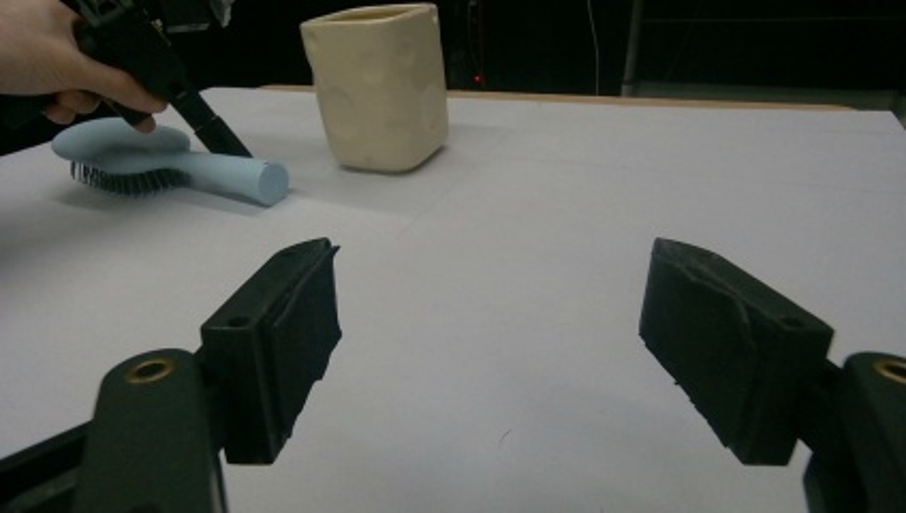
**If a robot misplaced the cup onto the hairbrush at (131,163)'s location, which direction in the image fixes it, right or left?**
right

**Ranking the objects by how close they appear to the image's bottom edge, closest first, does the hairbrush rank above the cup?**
yes

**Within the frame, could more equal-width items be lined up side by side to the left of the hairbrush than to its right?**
no

